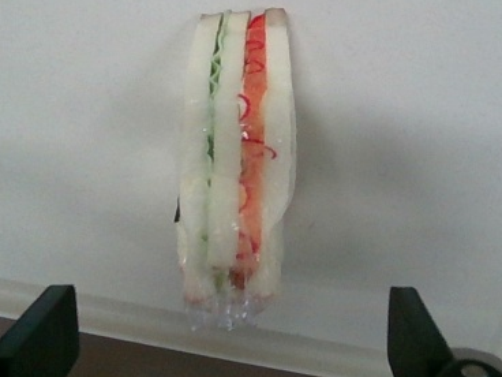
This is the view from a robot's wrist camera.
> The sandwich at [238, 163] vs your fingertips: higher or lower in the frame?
Higher
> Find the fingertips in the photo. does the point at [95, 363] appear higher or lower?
Lower
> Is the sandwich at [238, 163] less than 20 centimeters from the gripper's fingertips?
Yes
